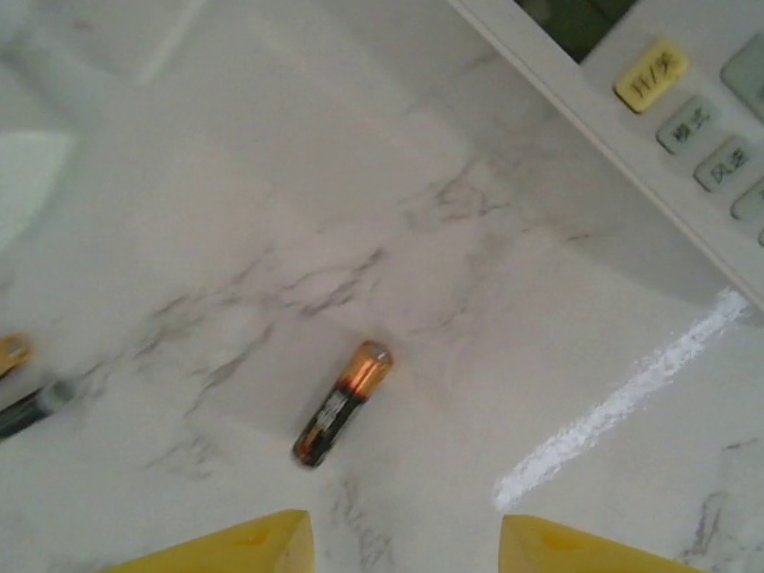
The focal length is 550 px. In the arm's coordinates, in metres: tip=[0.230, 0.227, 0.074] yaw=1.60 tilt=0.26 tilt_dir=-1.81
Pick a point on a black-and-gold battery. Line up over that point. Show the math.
Black-and-gold battery: at (368, 366)
Going straight down, the gripper lands at: (464, 383)
Offset right in the image ≈ -0.025 m
Offset up in the image ≈ 0.005 m
Image right, in the arm's axes = (cos(yaw), sin(yaw)) = (cos(1.60), sin(1.60)) = (-0.029, 1.000)
Image up, in the arm's axes = (-sin(yaw), cos(yaw)) = (-1.000, -0.029)
Move = offset right × image right + offset up × image up = -0.025 × (-0.029, 1.000) + 0.005 × (-1.000, -0.029) = (-0.004, -0.025) m
Goal = tip + move = (0.230, 0.227) + (-0.004, -0.025) = (0.226, 0.202) m
Length of the move = √((-0.004)² + (-0.025)²) = 0.025 m
Lined up before the move (within 0.02 m)? 0.025 ≥ 0.02, so no
